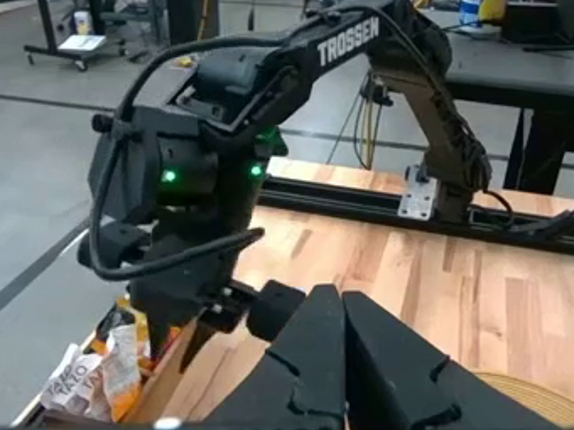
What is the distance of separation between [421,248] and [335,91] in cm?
268.3

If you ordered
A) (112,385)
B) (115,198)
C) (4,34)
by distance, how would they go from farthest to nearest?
(4,34) > (112,385) > (115,198)

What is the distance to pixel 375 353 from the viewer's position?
0.255ft

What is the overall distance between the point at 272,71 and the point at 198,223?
0.379 feet

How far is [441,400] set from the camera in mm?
64

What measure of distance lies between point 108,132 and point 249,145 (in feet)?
0.292

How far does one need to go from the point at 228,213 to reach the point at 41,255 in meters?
2.007

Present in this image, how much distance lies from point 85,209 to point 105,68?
1837 millimetres

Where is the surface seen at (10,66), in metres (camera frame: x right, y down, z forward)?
(-2.024, -1.090, 4.026)

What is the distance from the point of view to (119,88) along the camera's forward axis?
11.638 feet

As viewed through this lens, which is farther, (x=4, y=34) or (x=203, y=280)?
(x=4, y=34)

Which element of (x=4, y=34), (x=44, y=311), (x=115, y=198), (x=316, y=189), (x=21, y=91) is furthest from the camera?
(x=4, y=34)

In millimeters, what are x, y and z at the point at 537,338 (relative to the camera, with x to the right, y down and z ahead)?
(279, 137, 602)

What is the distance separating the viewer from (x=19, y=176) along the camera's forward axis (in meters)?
2.709

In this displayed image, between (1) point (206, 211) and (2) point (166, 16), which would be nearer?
(1) point (206, 211)

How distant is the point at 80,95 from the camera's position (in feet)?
11.516

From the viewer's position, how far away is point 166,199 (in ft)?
1.170

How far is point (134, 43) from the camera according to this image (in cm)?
410.8

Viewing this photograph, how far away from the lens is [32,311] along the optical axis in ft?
6.240

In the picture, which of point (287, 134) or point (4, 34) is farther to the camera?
point (4, 34)

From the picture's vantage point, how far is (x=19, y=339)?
5.874 ft

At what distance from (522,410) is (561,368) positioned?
0.584 meters

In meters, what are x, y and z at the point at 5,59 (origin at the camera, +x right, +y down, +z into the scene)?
(-2.140, -1.183, 4.179)
